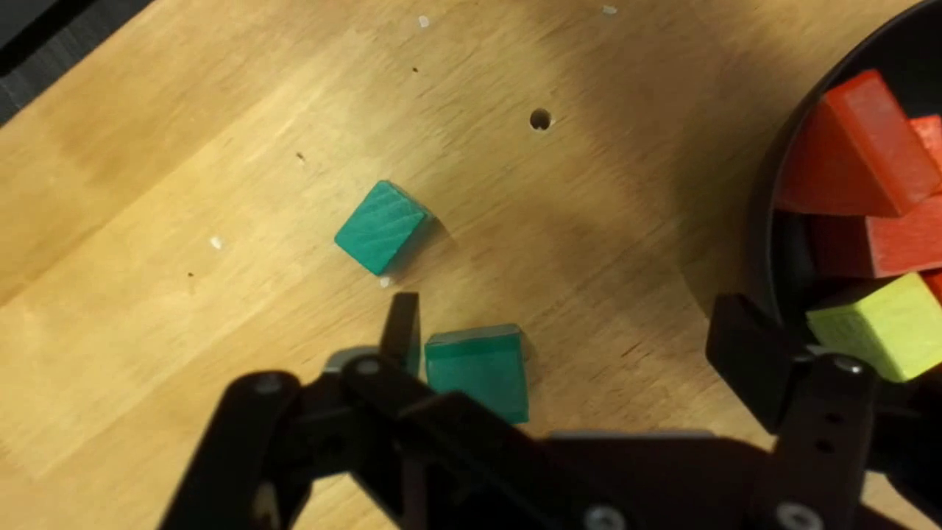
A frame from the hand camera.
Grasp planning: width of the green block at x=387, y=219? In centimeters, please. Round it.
3
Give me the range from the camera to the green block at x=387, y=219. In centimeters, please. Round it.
22
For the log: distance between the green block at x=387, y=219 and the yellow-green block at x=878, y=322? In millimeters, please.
192
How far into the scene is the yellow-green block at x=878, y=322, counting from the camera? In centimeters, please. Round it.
20
